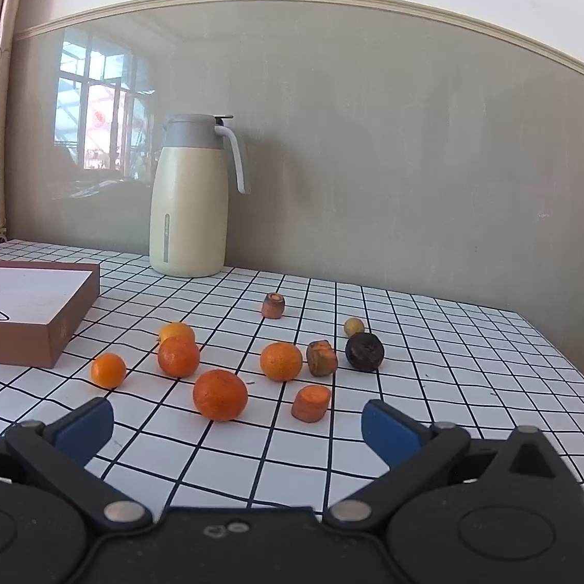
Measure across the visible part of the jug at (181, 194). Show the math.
Actual size ~ 12.8 cm
Edge pixels: (151, 193), (228, 197)
Size in the image = sqrt((228 - 151)**2 + (197 - 193)**2) = 77 px
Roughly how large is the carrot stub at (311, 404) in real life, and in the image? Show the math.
Actual size ~ 3.2 cm
Edge pixels: (305, 422), (318, 384)
Size in the image = sqrt((318 - 305)**2 + (422 - 384)**2) = 40 px
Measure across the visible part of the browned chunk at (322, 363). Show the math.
Actual size ~ 3.5 cm
Edge pixels: (317, 341), (326, 376)
Size in the image = sqrt((326 - 317)**2 + (376 - 341)**2) = 36 px
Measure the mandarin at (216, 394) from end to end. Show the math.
Actual size ~ 4.3 cm
Edge pixels: (193, 385), (245, 406)
Size in the image = sqrt((245 - 193)**2 + (406 - 385)**2) = 56 px
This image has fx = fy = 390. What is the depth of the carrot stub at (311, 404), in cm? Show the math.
Distance from the camera = focal length * actual size / size in the image = 390 * 3.2 / 40 = 31.2 cm
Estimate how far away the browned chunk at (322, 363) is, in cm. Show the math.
Distance from the camera = focal length * actual size / size in the image = 390 * 3.5 / 36 = 37.9 cm
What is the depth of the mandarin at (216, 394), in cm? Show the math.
Distance from the camera = focal length * actual size / size in the image = 390 * 4.3 / 56 = 29.9 cm
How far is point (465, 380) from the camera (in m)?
0.372
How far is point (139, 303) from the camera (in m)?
0.516
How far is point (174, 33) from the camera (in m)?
0.619
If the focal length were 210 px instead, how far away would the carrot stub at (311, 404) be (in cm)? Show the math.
Distance from the camera = focal length * actual size / size in the image = 210 * 3.2 / 40 = 16.8 cm
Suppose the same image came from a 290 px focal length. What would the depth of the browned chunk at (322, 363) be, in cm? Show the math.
Distance from the camera = focal length * actual size / size in the image = 290 * 3.5 / 36 = 28.2 cm
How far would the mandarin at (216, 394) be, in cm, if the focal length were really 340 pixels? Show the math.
Distance from the camera = focal length * actual size / size in the image = 340 * 4.3 / 56 = 26.1 cm
